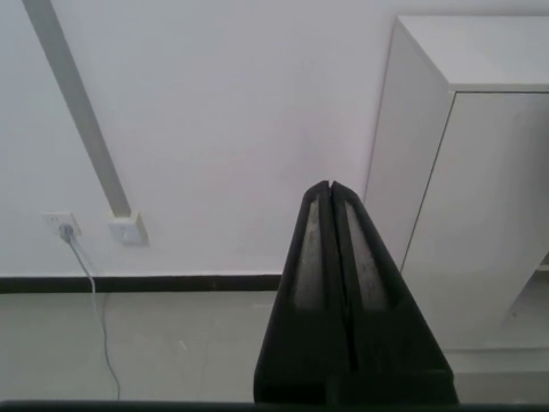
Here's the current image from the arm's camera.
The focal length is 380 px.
Range to the cabinet door near (518,218)? Write numbers in words.

Forty-eight centimetres

Give an estimate of the distance between the cabinet door near (518,218) and the spot at pixel (423,150). Write numbers in words.

Seventeen centimetres

Depth check: is the spot at pixel (223,103) in front of the spot at pixel (229,301) from the camera's point of view? (Y/N)

Y

Need the farther of the spot at pixel (0,34) and the spot at pixel (482,70) from the camera.

The spot at pixel (0,34)

From where this photo was taken, how far away is the spot at pixel (423,150)? Write numbers in words.

Forty-five centimetres

please estimate depth for the spot at pixel (38,195)
Write numbers in words.

Eighty centimetres

